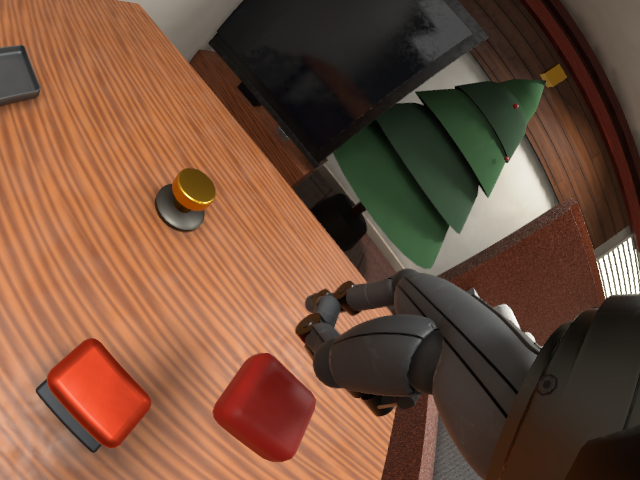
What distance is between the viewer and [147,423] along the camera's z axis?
0.805ft

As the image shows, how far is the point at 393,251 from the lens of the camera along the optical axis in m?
3.081

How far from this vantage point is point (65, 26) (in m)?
0.366

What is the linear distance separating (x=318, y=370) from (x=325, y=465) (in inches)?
16.42

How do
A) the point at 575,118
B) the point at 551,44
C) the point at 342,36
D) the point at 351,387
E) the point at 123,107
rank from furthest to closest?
the point at 575,118 > the point at 551,44 > the point at 342,36 > the point at 123,107 > the point at 351,387

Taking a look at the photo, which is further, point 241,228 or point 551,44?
point 551,44

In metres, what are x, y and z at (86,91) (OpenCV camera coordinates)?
(-0.416, -0.264, 0.373)

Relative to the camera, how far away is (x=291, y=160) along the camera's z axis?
58.60 inches

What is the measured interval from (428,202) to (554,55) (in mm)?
2040

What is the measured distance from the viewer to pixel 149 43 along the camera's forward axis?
57.7cm

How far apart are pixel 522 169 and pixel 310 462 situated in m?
2.895

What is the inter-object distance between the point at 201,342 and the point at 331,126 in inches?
49.03

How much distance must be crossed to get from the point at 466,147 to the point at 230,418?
161.9cm

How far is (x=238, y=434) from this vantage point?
0.355 ft

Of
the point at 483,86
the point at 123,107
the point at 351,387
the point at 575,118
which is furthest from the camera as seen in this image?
the point at 575,118

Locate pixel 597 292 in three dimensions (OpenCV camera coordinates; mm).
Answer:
(2372, 449, 1756)

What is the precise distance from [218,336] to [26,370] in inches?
10.12

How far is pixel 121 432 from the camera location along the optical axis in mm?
110

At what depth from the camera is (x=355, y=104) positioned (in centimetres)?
129.7

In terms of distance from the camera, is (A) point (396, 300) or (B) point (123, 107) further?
(B) point (123, 107)

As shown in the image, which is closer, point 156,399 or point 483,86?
point 156,399

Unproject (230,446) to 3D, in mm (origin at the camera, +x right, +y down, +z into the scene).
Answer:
(-111, 257, 300)

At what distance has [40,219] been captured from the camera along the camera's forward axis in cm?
25.0
